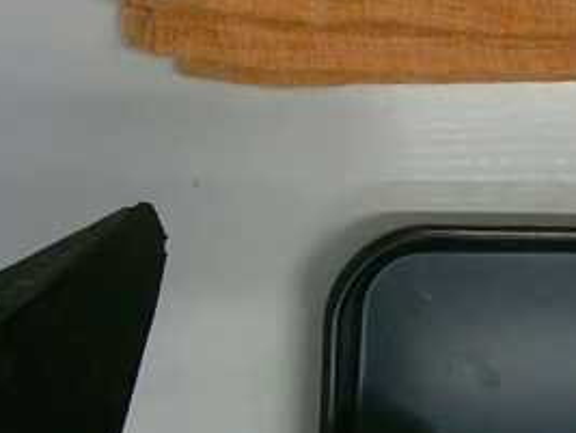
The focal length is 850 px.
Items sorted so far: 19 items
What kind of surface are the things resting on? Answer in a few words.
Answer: A plain, pale grey-white surface
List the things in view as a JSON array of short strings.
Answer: ["orange cloth", "dark tray with rounded corners", "black gripper finger"]
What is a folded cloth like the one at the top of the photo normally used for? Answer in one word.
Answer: Wiping
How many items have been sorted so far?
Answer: 19 items
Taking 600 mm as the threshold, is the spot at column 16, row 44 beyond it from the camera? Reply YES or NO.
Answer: NO
